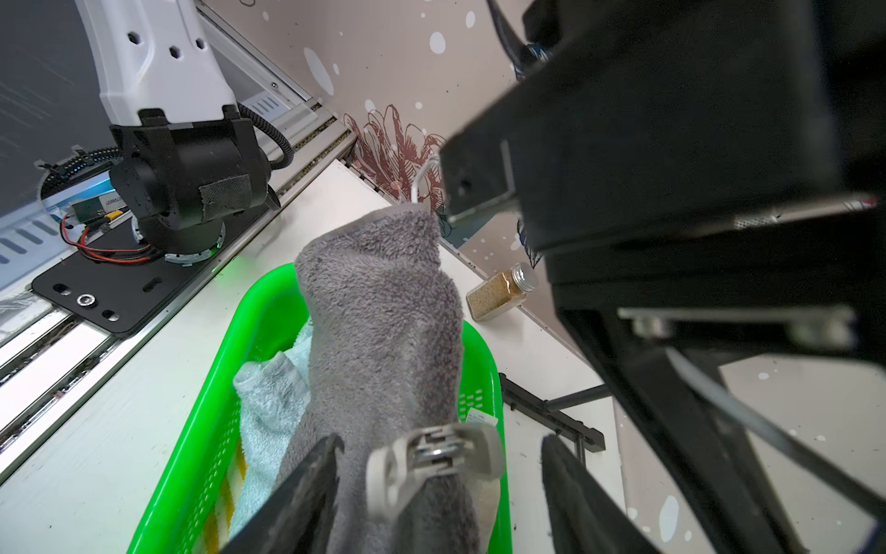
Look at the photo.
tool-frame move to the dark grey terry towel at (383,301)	2.8 cm to the left, then 1.3 cm up, then 6.1 cm forward
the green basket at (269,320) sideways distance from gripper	14.5 cm to the left
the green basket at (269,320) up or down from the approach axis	down
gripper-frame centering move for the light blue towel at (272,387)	11.2 cm to the left, then 6.6 cm down
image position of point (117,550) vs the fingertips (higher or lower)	lower
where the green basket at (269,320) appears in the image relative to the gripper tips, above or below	above
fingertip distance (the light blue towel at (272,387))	15.8 cm
